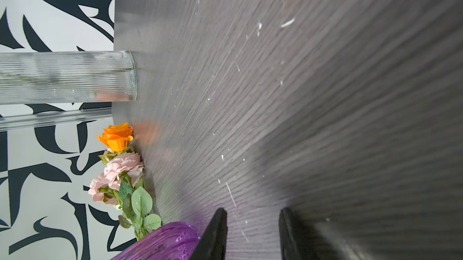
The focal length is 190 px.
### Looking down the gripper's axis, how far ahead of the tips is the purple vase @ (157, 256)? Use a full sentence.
The gripper's remaining advance to be level with the purple vase @ (157, 256) is 1.2 inches.

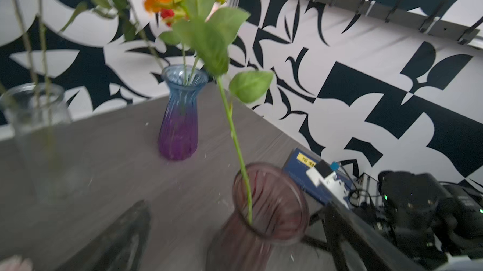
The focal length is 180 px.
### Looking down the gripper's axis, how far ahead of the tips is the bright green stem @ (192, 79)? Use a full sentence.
The gripper's remaining advance to be level with the bright green stem @ (192, 79) is 13.7 inches.

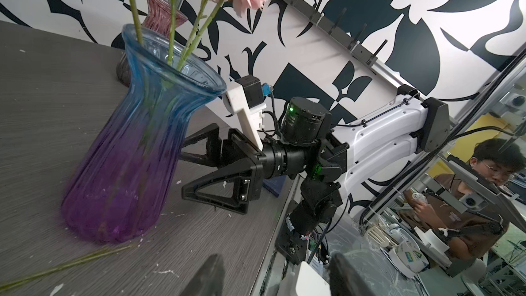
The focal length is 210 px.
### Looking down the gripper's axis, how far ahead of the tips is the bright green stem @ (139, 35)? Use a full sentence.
The gripper's remaining advance to be level with the bright green stem @ (139, 35) is 5.7 inches.

